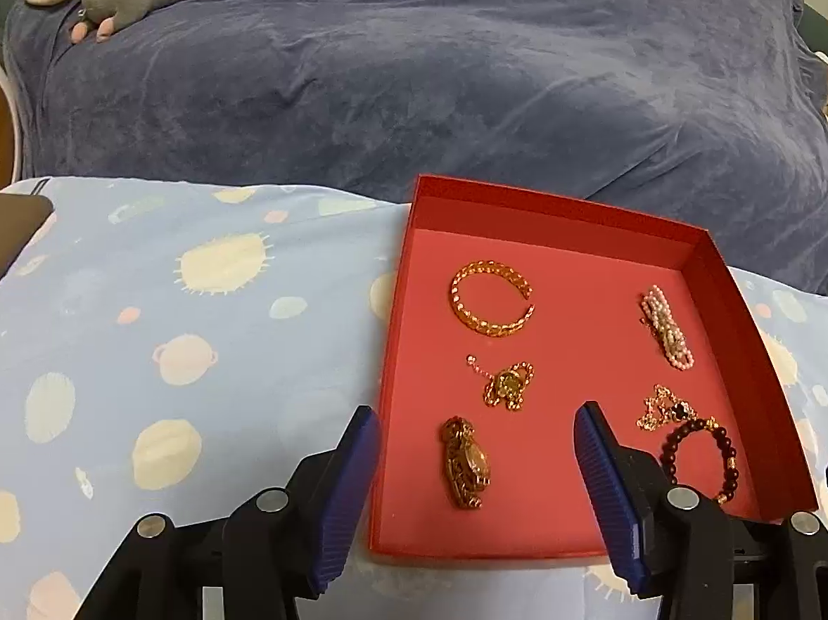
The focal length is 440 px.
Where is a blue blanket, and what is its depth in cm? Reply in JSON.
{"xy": [442, 46], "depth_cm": 65.3}
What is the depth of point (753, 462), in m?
0.237
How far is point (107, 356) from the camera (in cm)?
19.5
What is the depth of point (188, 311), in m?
0.231
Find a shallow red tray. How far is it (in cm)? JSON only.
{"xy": [582, 374], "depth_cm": 27.0}
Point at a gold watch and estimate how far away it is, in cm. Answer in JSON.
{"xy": [465, 462], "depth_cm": 20.4}
